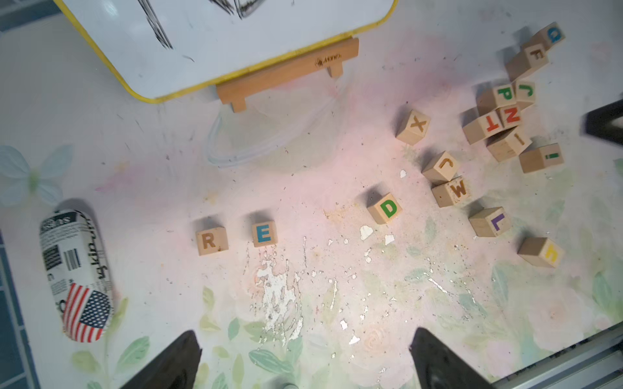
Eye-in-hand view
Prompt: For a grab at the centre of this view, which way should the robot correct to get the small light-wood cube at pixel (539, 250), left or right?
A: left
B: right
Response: B

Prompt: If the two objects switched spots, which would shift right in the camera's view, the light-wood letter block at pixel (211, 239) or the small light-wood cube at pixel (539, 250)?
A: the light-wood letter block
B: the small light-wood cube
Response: A

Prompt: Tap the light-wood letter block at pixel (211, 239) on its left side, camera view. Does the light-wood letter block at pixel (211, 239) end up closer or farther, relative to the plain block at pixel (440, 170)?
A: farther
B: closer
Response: B

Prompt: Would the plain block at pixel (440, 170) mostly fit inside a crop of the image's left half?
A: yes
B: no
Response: B

